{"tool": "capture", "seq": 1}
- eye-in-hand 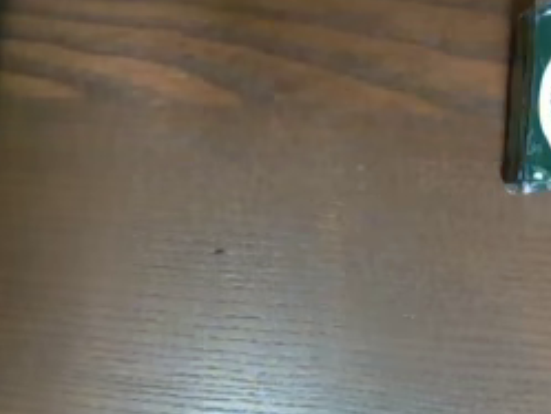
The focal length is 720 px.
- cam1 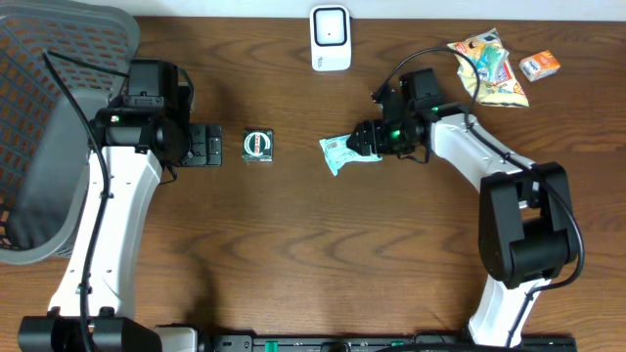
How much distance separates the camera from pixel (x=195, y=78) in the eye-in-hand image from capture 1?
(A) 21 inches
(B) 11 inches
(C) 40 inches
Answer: B
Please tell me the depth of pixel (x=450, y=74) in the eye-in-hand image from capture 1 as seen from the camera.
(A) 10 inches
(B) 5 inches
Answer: A
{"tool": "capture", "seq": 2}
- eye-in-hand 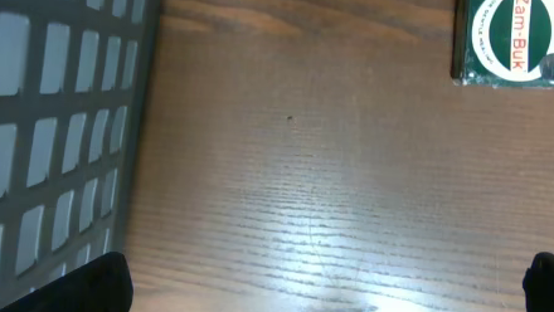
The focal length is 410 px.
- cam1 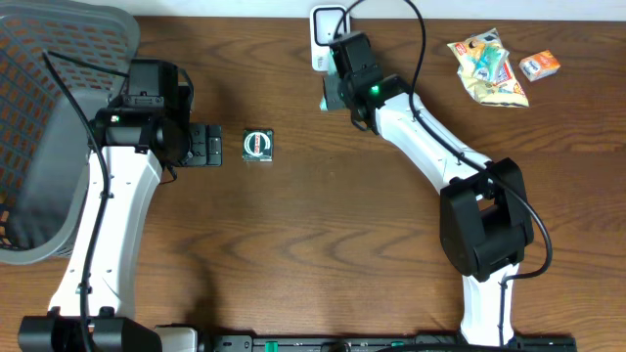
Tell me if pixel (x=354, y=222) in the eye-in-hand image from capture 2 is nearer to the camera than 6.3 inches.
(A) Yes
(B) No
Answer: B
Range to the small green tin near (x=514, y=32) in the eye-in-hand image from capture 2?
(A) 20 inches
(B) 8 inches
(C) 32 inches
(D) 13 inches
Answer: B
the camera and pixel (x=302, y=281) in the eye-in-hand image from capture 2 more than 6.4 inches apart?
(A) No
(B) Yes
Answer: B
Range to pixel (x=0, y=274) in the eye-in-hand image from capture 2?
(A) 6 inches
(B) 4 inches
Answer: A
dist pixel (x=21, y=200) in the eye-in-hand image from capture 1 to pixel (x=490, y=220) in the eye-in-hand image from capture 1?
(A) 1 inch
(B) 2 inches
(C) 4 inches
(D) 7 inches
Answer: D
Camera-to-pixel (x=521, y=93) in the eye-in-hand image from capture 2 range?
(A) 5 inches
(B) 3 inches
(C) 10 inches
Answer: C
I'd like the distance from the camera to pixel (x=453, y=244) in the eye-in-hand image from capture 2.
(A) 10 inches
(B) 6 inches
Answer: A
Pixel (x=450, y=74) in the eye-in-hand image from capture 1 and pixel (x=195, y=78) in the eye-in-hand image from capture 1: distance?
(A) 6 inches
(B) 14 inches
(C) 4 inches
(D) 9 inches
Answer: C
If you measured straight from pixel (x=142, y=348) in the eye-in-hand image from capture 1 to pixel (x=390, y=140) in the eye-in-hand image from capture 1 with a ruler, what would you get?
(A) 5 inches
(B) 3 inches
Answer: A
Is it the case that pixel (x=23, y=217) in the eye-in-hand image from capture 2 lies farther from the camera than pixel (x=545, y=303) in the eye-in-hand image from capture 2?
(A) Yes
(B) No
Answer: A
